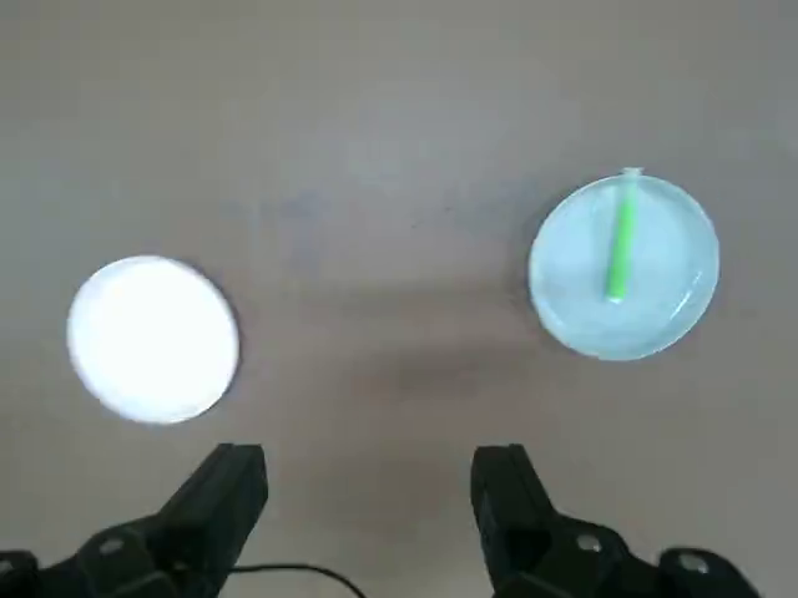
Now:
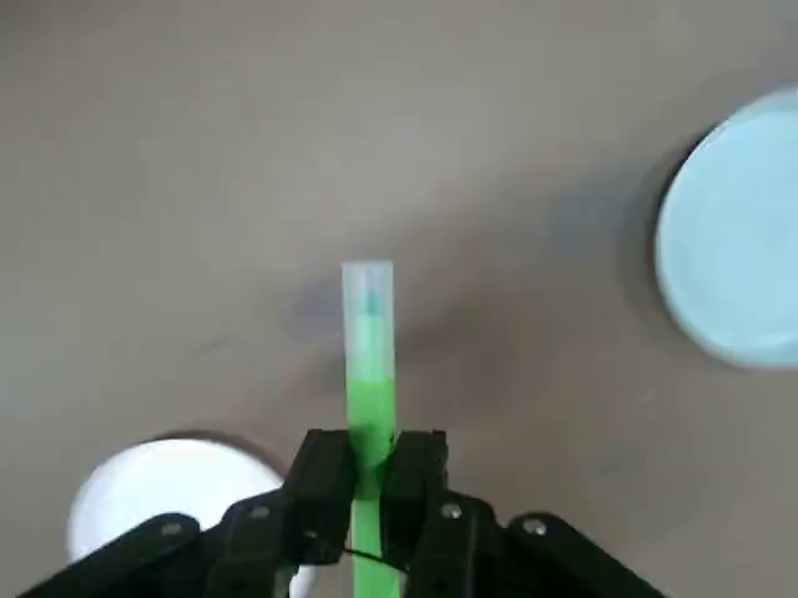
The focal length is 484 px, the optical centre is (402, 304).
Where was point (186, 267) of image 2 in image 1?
[218, 146]
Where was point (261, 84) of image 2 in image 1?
[314, 46]
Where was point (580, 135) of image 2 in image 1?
[507, 161]
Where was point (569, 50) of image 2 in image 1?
[519, 104]
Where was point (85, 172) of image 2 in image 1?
[177, 57]
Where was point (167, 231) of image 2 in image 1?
[215, 117]
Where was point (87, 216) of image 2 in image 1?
[166, 86]
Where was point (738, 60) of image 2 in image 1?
[623, 154]
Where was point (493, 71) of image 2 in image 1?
[466, 98]
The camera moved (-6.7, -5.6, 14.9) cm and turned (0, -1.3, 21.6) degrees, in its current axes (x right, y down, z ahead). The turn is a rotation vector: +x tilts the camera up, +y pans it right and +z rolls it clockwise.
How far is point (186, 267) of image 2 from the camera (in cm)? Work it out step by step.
Match in image 1: (218, 146)
Lens distortion: small
With the camera's turn undone = (218, 146) rotated by (0, 1.3, -21.6) degrees = (186, 224)
Parallax in y = 224 - 267 = -43 px
Pixels from centre = 224 - 304 = -80 px
Depth = (focal length * move down - pixels from centre * move ahead) / parallax = (484 * (-5.6) - (-80) * 14.9) / (-43) = (-2710.4 - (-1192)) / (-43) = -1518.4 / (-43) = 35.3 cm
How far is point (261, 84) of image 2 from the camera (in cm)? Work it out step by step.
Match in image 1: (314, 46)
Lens distortion: small
With the camera's turn undone = (314, 46) rotated by (0, 1.3, -21.6) degrees = (237, 96)
Parallax in x = 237 - 261 = -24 px
Pixels from centre = 237 - 402 = -165 px
Depth = (focal length * move right - pixels from centre * move ahead) / parallax = (484 * (-6.7) - (-165) * 14.9) / (-24) = (-3242.8 - (-2458.5)) / (-24) = -784.3 / (-24) = 32.7 cm
